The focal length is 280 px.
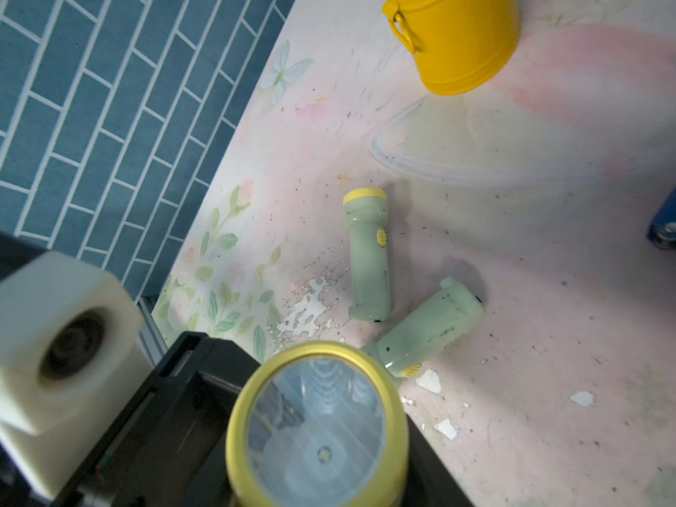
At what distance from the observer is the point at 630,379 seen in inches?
7.77

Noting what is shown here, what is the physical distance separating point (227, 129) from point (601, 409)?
0.646 metres

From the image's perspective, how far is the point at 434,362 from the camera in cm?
25.7

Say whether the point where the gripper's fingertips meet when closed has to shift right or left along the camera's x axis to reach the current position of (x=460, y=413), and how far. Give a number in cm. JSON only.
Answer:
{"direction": "right", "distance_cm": 10.6}

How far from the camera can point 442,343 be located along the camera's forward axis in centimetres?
22.7

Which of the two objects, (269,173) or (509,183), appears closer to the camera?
(509,183)

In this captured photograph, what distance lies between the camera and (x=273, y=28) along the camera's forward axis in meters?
0.562

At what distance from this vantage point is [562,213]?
23.7cm

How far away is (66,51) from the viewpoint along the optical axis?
0.378 m

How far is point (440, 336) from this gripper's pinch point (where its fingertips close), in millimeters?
158

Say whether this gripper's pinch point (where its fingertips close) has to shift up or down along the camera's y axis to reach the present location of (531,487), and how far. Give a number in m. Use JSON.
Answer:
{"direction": "down", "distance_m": 0.100}

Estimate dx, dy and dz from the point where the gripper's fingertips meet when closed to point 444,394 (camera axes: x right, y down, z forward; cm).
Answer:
(9.6, 5.9, 15.4)

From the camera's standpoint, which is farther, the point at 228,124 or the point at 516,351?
the point at 228,124

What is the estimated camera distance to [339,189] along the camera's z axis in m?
0.360

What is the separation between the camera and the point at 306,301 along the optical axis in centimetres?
34.6

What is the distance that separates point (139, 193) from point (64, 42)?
217mm

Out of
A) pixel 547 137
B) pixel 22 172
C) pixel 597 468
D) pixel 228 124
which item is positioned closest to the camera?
pixel 597 468

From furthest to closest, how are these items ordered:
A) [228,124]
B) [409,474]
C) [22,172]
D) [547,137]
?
1. [228,124]
2. [22,172]
3. [547,137]
4. [409,474]

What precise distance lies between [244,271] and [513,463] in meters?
0.360

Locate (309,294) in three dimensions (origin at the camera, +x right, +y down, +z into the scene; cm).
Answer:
(-3.7, 4.7, 34.7)

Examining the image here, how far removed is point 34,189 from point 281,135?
39.4 centimetres

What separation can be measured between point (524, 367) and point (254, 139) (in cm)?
47.2

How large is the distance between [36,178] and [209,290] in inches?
11.99

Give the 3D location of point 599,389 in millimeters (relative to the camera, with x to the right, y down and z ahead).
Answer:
(174, 85, 203)

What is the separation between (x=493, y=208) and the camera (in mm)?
263

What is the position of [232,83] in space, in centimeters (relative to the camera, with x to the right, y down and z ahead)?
(-20.8, -30.9, 54.9)

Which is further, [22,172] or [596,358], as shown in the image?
[22,172]
